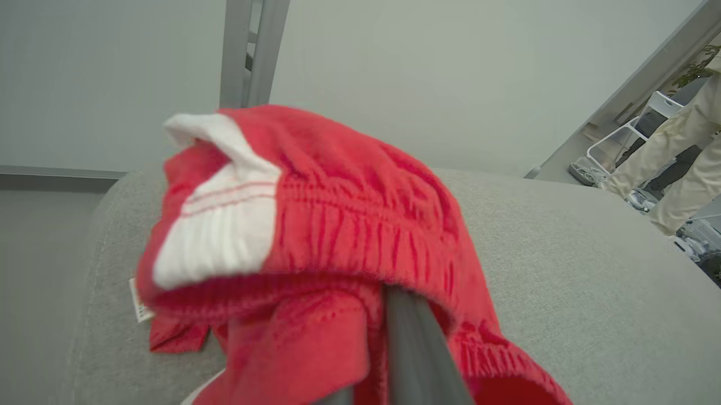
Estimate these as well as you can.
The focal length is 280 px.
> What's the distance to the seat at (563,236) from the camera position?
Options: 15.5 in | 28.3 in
15.5 in
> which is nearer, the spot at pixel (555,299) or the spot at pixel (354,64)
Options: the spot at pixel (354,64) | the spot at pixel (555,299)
the spot at pixel (555,299)
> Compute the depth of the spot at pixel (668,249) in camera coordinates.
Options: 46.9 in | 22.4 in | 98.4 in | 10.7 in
22.4 in
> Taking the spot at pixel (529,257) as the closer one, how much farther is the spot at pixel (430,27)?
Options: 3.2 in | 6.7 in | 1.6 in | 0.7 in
6.7 in
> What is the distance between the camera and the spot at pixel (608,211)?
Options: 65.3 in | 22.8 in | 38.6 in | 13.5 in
22.8 in
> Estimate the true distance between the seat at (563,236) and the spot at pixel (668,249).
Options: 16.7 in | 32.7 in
16.7 in
